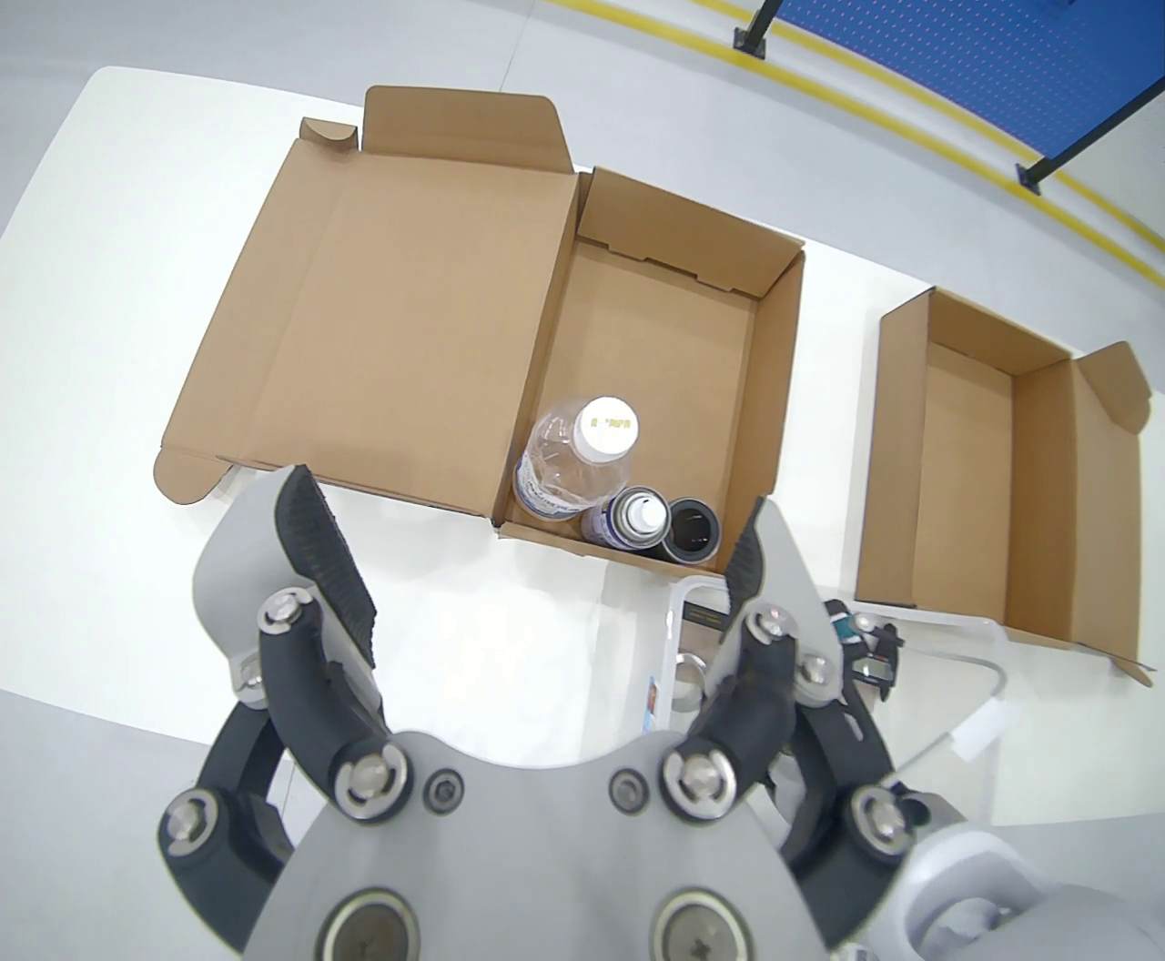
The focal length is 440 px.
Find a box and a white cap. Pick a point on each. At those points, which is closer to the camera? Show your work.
Box: pixel (426, 281), depth ~ 35.5 cm
White cap: pixel (604, 425), depth ~ 21.3 cm
Comparison: 21.3 < 35.5
Closer to the camera: white cap
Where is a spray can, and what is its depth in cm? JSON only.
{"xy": [637, 519], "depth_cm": 29.9}
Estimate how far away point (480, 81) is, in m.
1.37
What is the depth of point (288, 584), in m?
0.09
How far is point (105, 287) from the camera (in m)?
0.36
